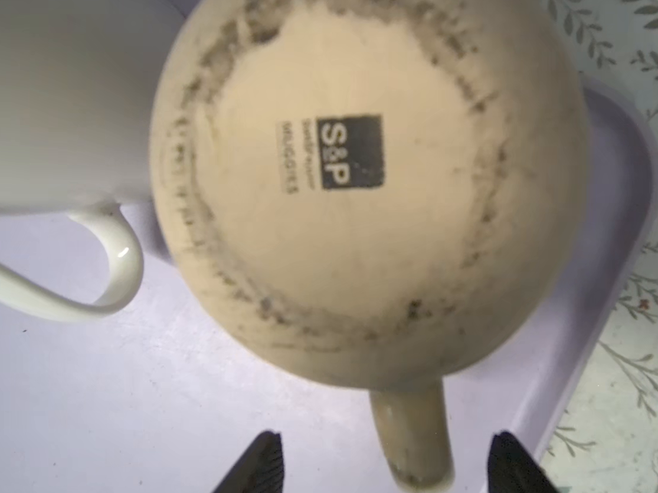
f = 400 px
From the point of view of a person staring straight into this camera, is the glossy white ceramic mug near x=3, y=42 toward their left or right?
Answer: Right.
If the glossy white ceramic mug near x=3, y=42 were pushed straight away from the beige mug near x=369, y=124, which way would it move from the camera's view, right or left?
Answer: Left.
